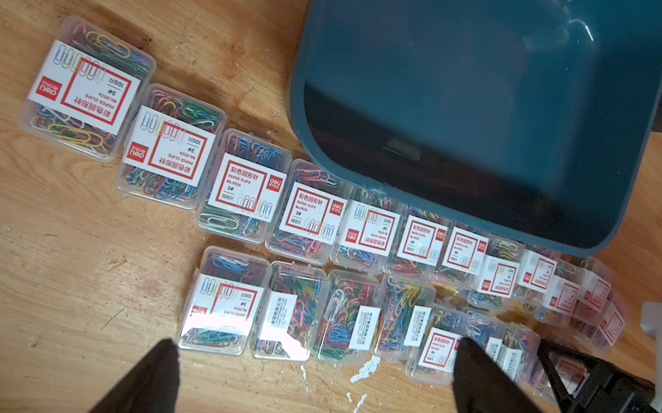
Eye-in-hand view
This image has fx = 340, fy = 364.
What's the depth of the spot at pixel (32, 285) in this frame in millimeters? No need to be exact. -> Seen from the camera, the spot at pixel (32, 285) lies at a depth of 222 mm.
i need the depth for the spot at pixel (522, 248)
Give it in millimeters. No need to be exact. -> The spot at pixel (522, 248) sits 375 mm from the camera.
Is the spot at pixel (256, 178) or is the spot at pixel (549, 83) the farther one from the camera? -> Between the spot at pixel (256, 178) and the spot at pixel (549, 83), the object deeper in the scene is the spot at pixel (549, 83).
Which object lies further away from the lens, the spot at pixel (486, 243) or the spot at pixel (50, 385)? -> Of the spot at pixel (486, 243) and the spot at pixel (50, 385), the more remote from the camera is the spot at pixel (486, 243).
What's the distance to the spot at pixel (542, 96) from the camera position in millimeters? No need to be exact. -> The distance between the lens and the spot at pixel (542, 96) is 363 mm.
